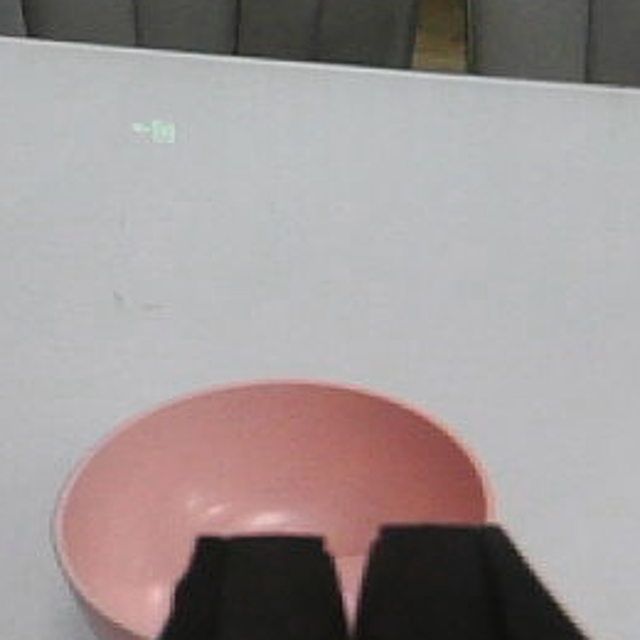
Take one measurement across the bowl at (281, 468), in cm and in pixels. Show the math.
Real size ≈ 13.7 cm
Edge pixels: (57, 558), (471, 455)
Size in pixels = √((471 - 57)² + (558 - 455)²) = 427 px
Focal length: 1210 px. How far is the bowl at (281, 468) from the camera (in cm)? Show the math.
Distance from the camera = focal length · real size / size in pixels = 1210 · 13.7 / 427 = 38.8 cm
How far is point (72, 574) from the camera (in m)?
0.341
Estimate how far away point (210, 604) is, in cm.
10.4
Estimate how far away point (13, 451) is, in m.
0.494
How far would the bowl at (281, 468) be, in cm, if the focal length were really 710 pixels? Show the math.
Distance from the camera = focal length · real size / size in pixels = 710 · 13.7 / 427 = 22.8 cm
